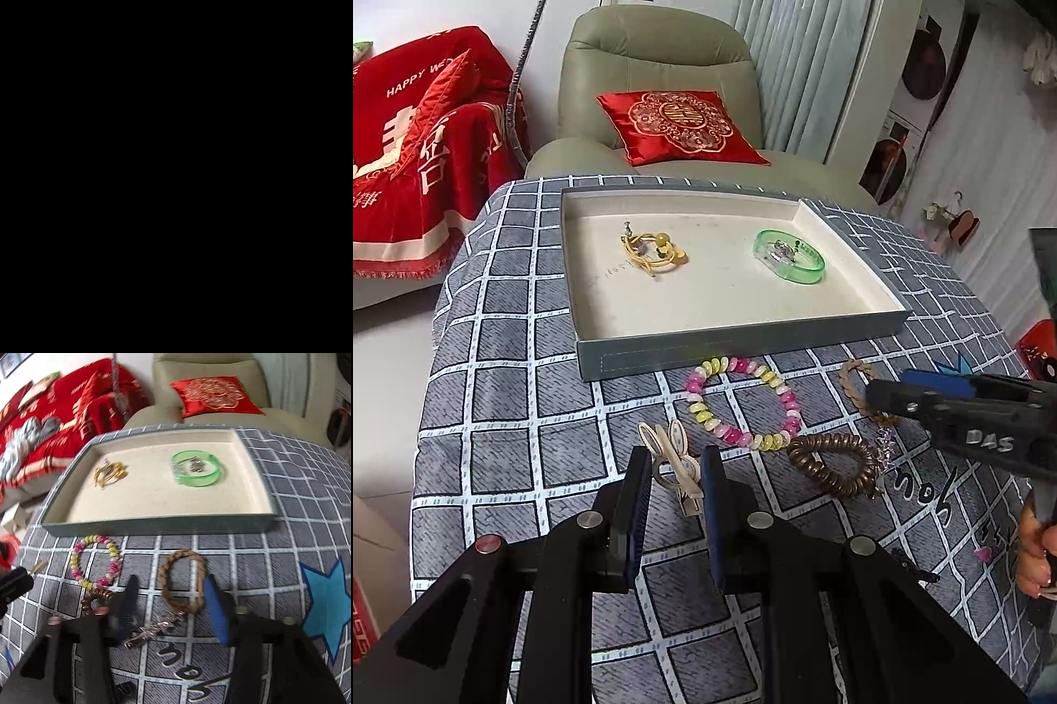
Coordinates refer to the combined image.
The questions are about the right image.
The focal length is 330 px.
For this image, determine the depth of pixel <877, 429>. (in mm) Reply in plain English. Looks like 213 mm.
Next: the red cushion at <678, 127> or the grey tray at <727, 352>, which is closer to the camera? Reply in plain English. The grey tray.
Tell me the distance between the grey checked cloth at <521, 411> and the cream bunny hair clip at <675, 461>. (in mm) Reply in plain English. Close to 96 mm.
